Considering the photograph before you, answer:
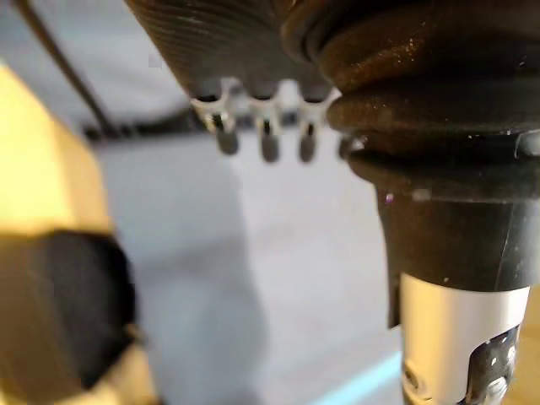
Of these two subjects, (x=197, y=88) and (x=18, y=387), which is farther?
(x=18, y=387)

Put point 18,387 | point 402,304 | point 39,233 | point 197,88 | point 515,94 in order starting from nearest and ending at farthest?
1. point 515,94
2. point 402,304
3. point 197,88
4. point 18,387
5. point 39,233

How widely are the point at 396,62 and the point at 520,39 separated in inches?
0.75

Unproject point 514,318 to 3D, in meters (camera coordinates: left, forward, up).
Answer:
(-0.046, 0.050, -0.021)

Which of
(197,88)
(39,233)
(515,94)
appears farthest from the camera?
(39,233)

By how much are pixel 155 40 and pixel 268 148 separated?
0.341 feet

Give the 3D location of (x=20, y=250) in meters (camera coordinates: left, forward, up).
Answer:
(0.210, 0.209, -0.033)

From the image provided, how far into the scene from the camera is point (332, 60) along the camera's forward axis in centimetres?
6.1

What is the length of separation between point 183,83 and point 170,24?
32 mm

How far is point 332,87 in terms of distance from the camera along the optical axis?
0.10 meters

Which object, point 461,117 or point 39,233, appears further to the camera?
point 39,233

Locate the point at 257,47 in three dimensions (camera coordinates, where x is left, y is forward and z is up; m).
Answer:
(0.006, 0.075, 0.047)

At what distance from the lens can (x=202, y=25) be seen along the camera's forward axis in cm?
7.0

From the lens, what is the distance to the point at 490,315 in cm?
4.9

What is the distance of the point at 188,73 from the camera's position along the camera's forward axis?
0.309ft

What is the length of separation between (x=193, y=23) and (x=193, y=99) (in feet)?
0.17

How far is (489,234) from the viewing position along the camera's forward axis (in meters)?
0.05

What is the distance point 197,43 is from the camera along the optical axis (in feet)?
0.25

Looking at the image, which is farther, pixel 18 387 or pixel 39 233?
pixel 39 233

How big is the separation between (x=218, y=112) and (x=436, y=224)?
117 mm

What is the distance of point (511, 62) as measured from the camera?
4.2 cm

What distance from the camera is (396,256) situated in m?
0.06
